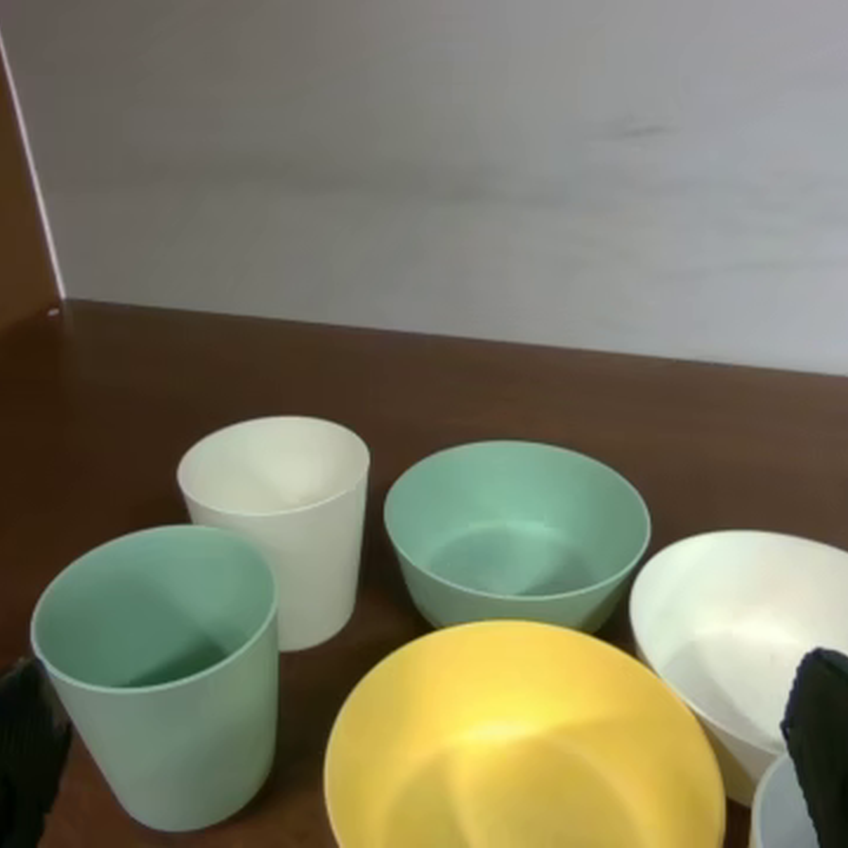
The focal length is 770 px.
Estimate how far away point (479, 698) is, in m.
0.29
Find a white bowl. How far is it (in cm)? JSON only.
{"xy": [747, 597], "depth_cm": 34.1}
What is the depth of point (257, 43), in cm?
58.3
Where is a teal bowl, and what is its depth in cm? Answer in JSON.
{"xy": [517, 521], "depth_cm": 40.9}
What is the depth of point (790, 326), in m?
0.57
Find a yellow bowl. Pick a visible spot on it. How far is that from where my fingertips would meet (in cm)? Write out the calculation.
Where the fingertips would meet: at (426, 697), depth ~ 9.5 cm
Yellow bowl: at (512, 743), depth ~ 28.7 cm
Ahead = object depth - fingertip depth = 28.7 - 9.5 = 19.2 cm
Right of the fingertips ~ 3.0 cm
Down from the fingertips ~ 8.5 cm
Straight-line distance = sqrt(ahead**2 + right**2 + down**2) = sqrt(19.2**2 + 3.0**2 + 8.5**2) = 21.2 cm
